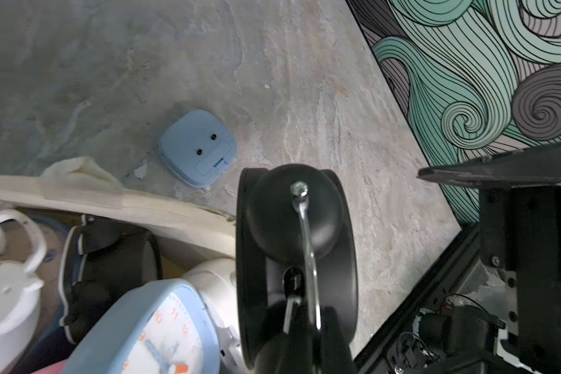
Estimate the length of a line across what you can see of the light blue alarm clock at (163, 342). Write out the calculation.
True size ≈ 9.3 cm
Edges: (80, 342), (217, 342)
Apparent size = 217 - 80 = 137 px
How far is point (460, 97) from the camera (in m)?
0.678
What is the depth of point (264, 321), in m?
0.106
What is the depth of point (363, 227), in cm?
55.8
